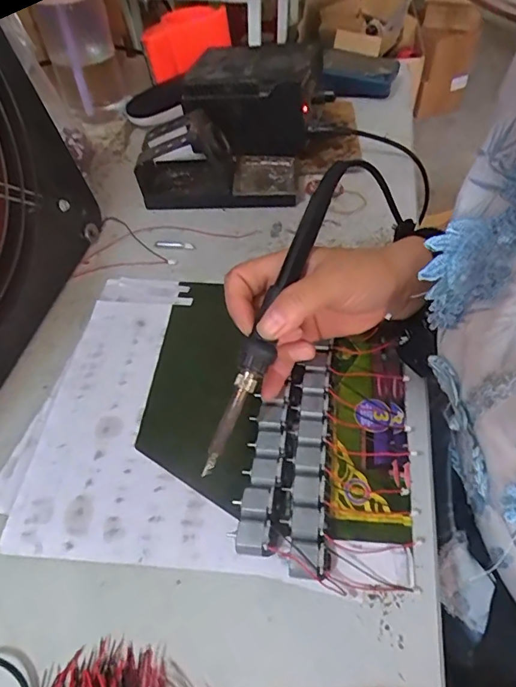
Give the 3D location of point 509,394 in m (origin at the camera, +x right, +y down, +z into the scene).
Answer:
(0.107, 0.022, 0.205)

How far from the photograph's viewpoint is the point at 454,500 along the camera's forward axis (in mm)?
375

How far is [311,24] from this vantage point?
1830 millimetres

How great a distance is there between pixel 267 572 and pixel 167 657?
0.068 m

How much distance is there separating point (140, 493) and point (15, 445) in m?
0.102

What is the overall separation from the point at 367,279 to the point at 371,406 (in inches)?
3.88

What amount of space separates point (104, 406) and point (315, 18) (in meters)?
2.083

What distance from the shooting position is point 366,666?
25.1cm

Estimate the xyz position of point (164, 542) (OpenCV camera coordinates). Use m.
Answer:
(-0.057, 0.120, 0.292)

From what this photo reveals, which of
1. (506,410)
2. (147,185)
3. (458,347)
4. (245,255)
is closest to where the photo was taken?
(506,410)

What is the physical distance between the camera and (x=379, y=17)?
178.9 centimetres

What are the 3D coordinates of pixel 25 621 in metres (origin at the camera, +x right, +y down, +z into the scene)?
(-0.130, 0.156, 0.269)

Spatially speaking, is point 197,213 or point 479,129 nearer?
point 197,213

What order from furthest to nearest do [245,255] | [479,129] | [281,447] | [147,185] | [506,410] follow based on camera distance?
1. [479,129]
2. [147,185]
3. [245,255]
4. [281,447]
5. [506,410]

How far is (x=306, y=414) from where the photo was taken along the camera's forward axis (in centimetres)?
32.7

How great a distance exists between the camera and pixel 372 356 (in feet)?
1.211

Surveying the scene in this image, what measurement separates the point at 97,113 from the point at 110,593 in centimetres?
57.4

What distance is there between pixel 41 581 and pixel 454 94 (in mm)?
2287

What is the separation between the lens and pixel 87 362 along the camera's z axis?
0.377m

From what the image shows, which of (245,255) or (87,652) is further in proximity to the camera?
(245,255)

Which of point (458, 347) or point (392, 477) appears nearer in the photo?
point (458, 347)

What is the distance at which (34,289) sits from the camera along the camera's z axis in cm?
40.3

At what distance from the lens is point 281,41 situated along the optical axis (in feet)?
5.609
